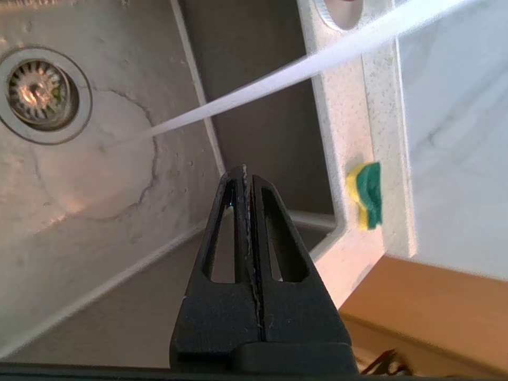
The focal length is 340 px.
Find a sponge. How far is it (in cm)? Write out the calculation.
Pixel: (368, 194)
Opposite edges: (362, 163), (365, 229)
Span in pixels = √((365 - 362)² + (229 - 163)²) = 66 px
Actual span ≈ 9.9 cm
Depth = focal length × actual span / span in pixels = 340 × 9.9 / 66 = 51.0 cm
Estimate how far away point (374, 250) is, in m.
0.56
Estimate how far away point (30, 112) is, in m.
0.41
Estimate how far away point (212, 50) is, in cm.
50.2
